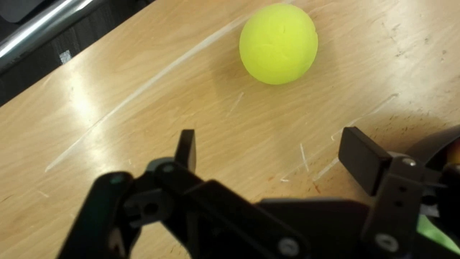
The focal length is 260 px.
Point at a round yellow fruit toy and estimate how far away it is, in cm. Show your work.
Pixel: (278, 43)
Endpoints: (240, 56), (315, 31)
Apparent size = √((315 − 240)² + (56 − 31)²) = 79 px
Actual size ≈ 6.0 cm
Depth = focal length × actual size ÷ apparent size = 260 × 6.0 ÷ 79 = 19.7 cm
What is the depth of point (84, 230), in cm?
8.0
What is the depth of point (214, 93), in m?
0.24
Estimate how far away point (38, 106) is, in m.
0.25
